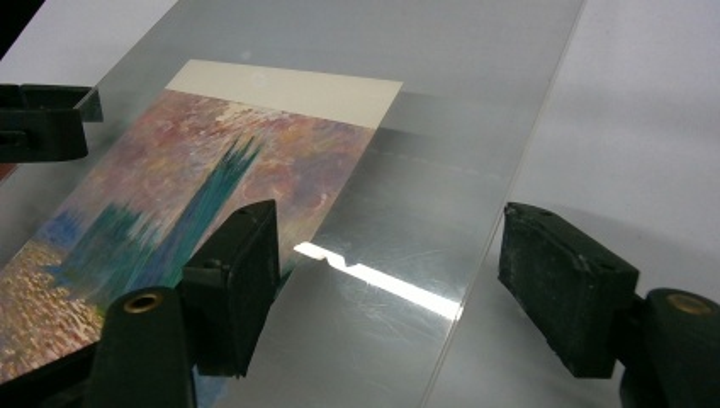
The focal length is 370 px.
Tell me the distance between the camera and the surface at (452, 70). Give it in centimetres.
Answer:
about 15.6 centimetres
please estimate depth for the surface at (262, 264)
Give it in centimetres.
Answer:
about 8.2 centimetres
Which is farther out, the surface at (228, 58) or the surface at (328, 198)?
Answer:
the surface at (228, 58)
Would you say the surface at (496, 300) sits under 7 centimetres away from the camera?
Answer:
no
How far away from the viewer does the surface at (646, 124) sit, in centimetres?
Answer:
about 11.7 centimetres
